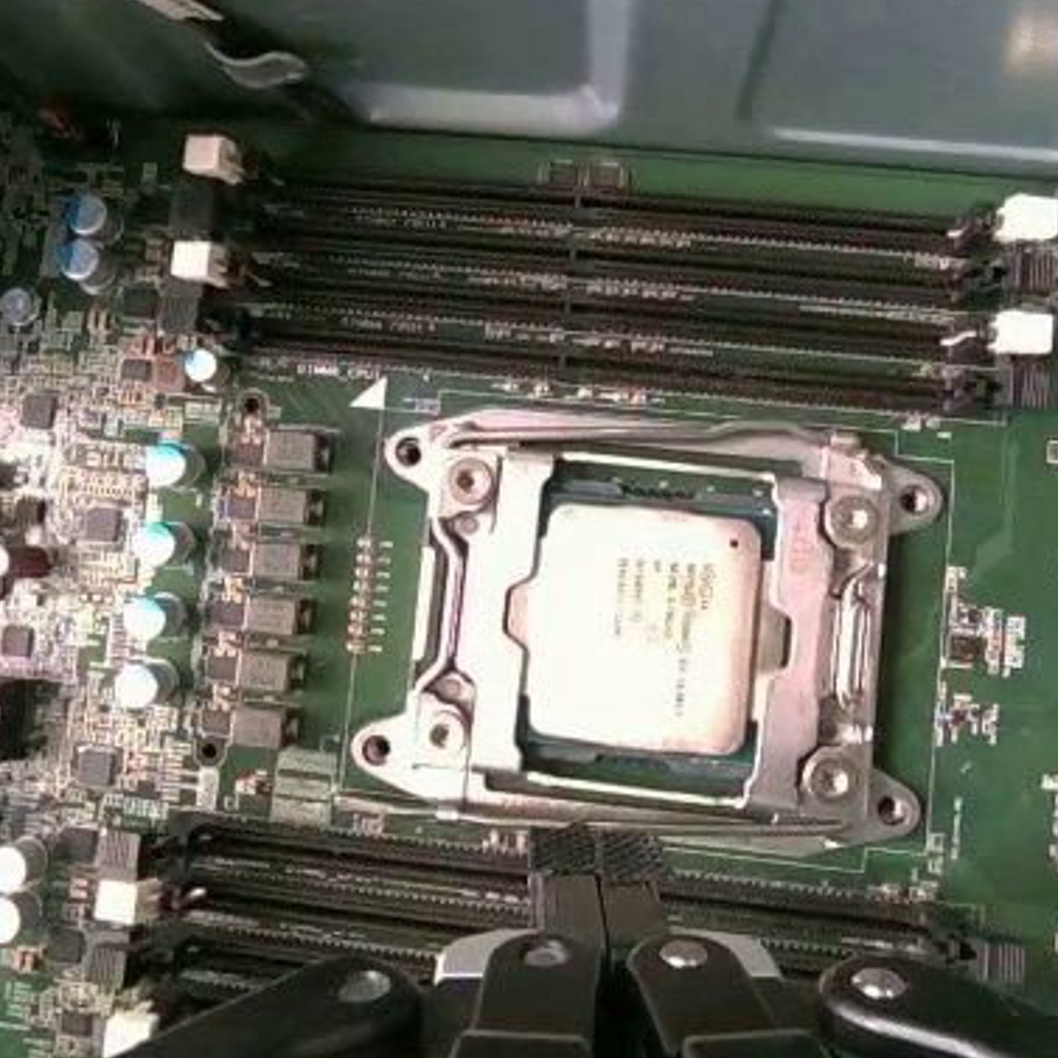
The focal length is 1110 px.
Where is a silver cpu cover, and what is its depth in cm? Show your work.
Position in the image: (644, 630)
Edges: (422, 608), (879, 638)
Apparent size = √((879 − 422)² + (638 − 608)²) = 458 px
Real size ≈ 8.2 cm
Distance = focal length × real size ÷ apparent size = 1110 × 8.2 ÷ 458 = 19.9 cm
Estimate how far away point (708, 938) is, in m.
0.12
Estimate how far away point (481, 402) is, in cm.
21.2
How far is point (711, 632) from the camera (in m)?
0.20
